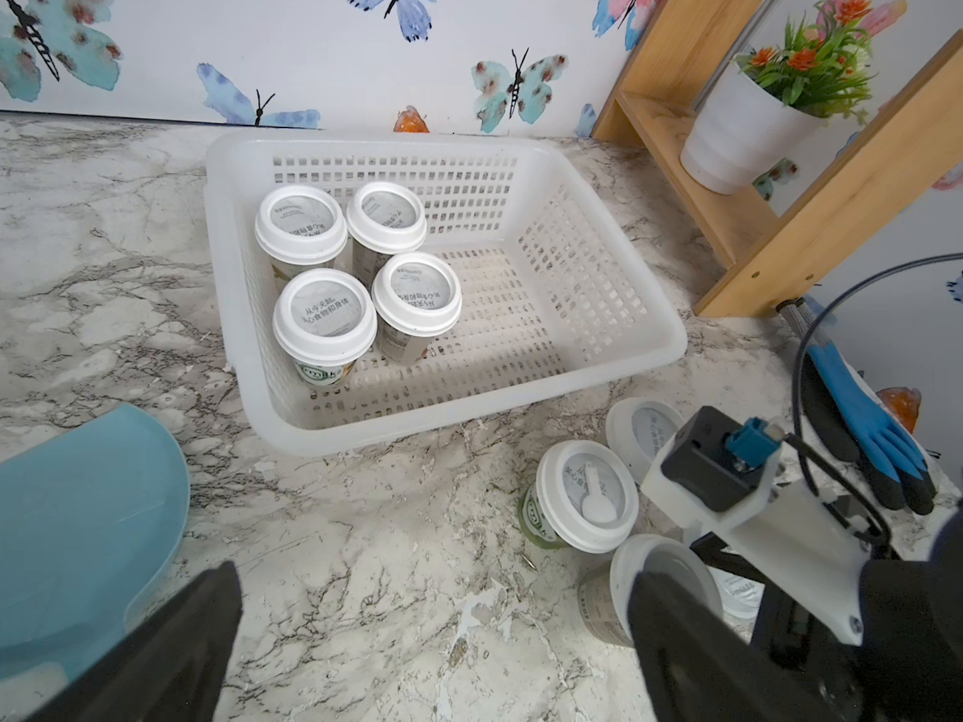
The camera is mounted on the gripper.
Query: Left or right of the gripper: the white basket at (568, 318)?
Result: right
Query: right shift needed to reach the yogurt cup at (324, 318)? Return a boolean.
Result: false
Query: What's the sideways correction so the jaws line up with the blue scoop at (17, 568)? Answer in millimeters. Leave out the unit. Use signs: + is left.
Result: 241
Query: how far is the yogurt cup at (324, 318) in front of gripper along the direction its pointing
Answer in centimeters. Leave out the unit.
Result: 20.6
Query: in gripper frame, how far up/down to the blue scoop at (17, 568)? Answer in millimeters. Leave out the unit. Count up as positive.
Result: -128
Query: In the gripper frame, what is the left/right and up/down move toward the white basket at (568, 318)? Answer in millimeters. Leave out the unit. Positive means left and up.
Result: (-139, -81)
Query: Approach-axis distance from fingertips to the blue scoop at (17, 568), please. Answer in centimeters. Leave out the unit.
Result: 10.4
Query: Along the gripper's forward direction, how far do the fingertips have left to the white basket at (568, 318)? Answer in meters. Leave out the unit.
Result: 0.340
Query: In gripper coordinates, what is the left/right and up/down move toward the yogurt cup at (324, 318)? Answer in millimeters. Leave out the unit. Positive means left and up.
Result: (74, -25)
